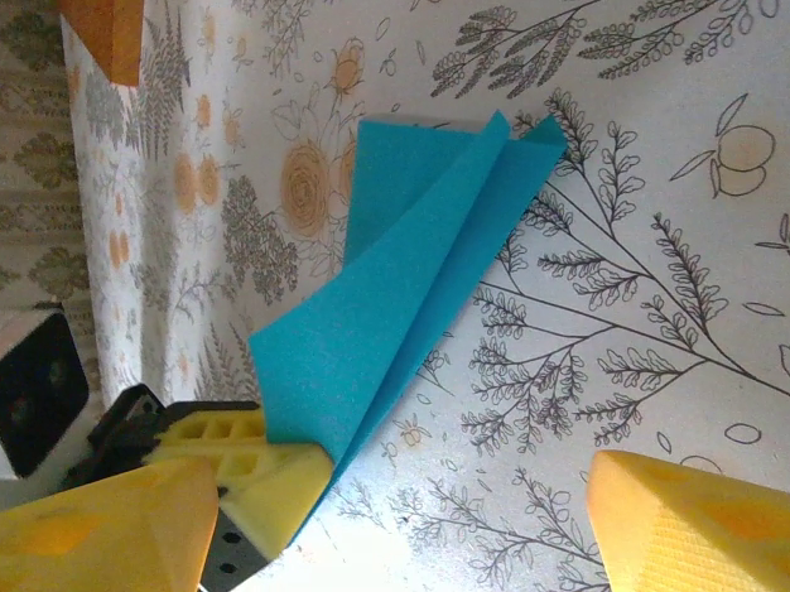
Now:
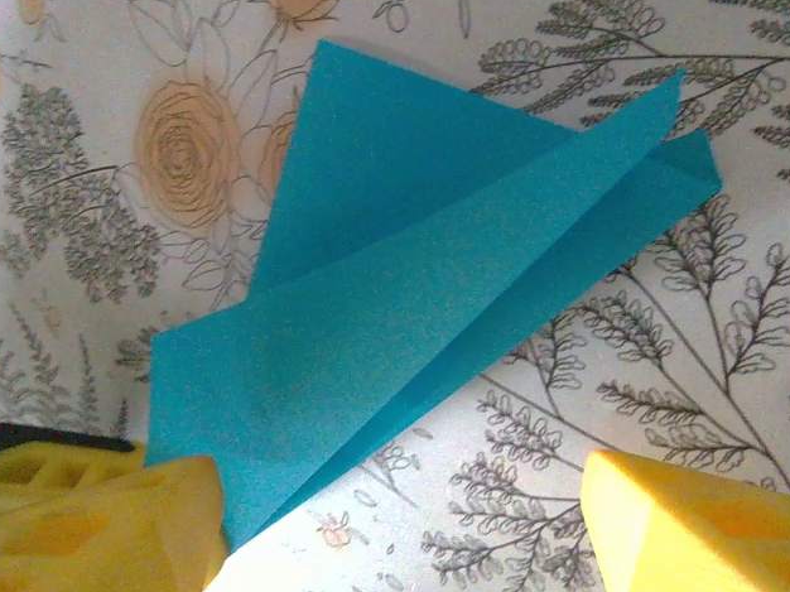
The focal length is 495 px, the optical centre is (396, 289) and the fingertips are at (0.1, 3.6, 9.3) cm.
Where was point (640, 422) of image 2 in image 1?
[568, 279]
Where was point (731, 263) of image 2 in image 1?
[589, 144]
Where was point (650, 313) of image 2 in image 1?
[554, 196]
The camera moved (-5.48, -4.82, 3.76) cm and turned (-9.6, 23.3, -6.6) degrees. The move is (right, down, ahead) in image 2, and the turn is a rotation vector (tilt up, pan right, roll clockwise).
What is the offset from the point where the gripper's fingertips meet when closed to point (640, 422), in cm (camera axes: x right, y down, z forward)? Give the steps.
Same point in image 1: (568, 279)
Lens distortion: small
Without the rotation = (568, 279) rotated by (9.6, -23.3, 6.6) degrees = (366, 205)
Disparity in x = 366 − 640 = -274 px
Pixels from centre = 366 − 396 = -30 px
Depth = (focal length × move right − pixels from centre × move ahead) / disparity = (495 × (-5.48) − (-30) × 3.76) / (-274) = (-2712.6 − (-112.8)) / (-274) = -2599.8 / (-274) = 9.5 cm
Right of the camera = (x − centre x) × depth / focal length = (640 − 396) × 9.5 / 495 = 4.7 cm
Down from the camera = (y − centre y) × depth / focal length = (422 − 289) × 9.5 / 495 = 2.6 cm
Offset = (right, down, depth) − fingertips = (4.7, 2.6, 9.5) − (0.1, 3.6, 9.3) = (4.6, -1.0, 0.2) cm
Would the fingertips close on that exact spot? maybe
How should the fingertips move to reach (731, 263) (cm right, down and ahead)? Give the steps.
Same point in image 1: (589, 144)
Lens distortion: small
Without the rotation = (589, 144) rotated by (9.6, -23.3, 6.6) degrees = (403, 75)
Disparity in x = 403 − 731 = -328 px
Pixels from centre = 403 − 396 = 7 px
Depth = (focal length × move right − pixels from centre × move ahead) / disparity = (495 × (-5.48) − 7 × 3.76) / (-328) = (-2712.6 − 26.32) / (-328) = -2738.92 / (-328) = 8.4 cm
Right of the camera = (x − centre x) × depth / focal length = (731 − 396) × 8.4 / 495 = 5.7 cm
Down from the camera = (y − centre y) × depth / focal length = (263 − 289) × 8.4 / 495 = -0.4 cm
Offset = (right, down, depth) − fingertips = (5.7, -0.4, 8.4) − (0.1, 3.6, 9.3) = (5.6, -4.0, -0.9) cm
Would the fingertips close on that exact spot? no
